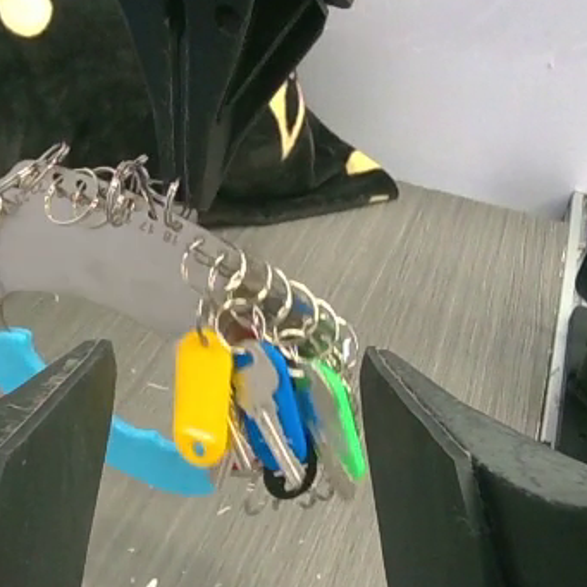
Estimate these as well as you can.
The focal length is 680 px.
The distance from the fingertips to the yellow tag seen at x=203, y=362 is 0.085 m.
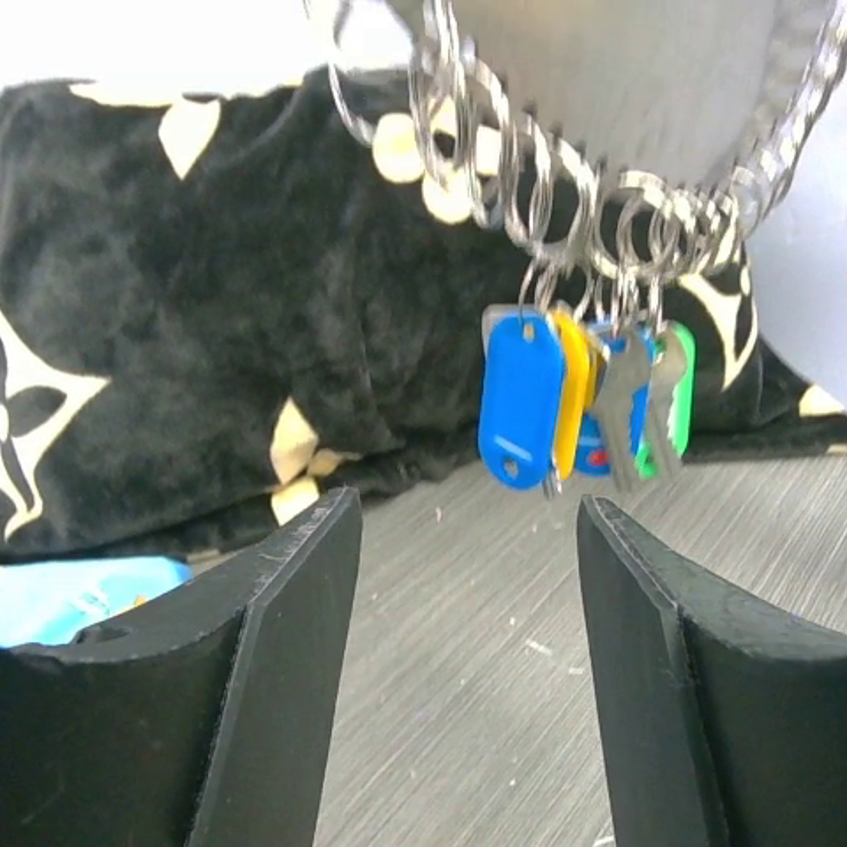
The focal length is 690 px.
The distance from the fingertips to the yellow key seen at x=572, y=336 is 0.046 m.
